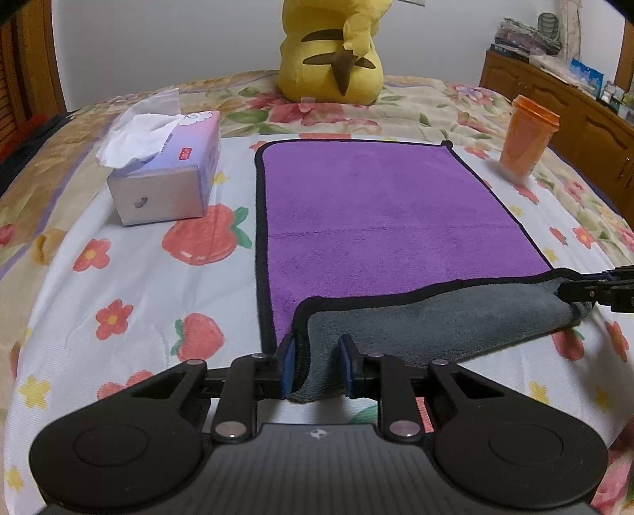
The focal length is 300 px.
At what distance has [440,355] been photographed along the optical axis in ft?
0.541

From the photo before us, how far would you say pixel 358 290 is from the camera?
0.685 feet

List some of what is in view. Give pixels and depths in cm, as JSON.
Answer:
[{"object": "towel", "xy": [380, 214], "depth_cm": 27.2}, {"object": "orange cup", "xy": [527, 134], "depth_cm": 31.8}, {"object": "bedspread", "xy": [131, 285], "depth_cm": 19.6}, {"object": "yellow plush toy", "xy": [331, 55], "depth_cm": 46.7}, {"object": "tissue box", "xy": [169, 174], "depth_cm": 21.5}]

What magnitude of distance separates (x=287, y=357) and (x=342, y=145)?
334 millimetres

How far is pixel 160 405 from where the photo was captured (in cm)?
6.3

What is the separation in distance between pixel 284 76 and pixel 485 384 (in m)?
0.668

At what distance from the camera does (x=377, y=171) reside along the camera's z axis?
1.077ft

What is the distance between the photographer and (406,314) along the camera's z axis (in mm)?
187

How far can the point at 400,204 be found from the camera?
11.29 inches

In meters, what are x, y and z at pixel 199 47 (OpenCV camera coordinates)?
(-0.615, -1.147, 1.065)

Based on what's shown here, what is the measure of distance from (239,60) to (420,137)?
1253mm

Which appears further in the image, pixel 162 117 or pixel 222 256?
pixel 162 117

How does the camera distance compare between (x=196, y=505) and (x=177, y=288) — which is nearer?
(x=196, y=505)

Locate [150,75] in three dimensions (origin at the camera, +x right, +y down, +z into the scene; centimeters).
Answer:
(-89.8, -104.8, 109.8)

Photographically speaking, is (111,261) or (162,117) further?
(162,117)

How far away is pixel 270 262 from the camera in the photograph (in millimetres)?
219

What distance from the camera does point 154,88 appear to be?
116.5 centimetres

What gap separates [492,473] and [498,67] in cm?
205.8
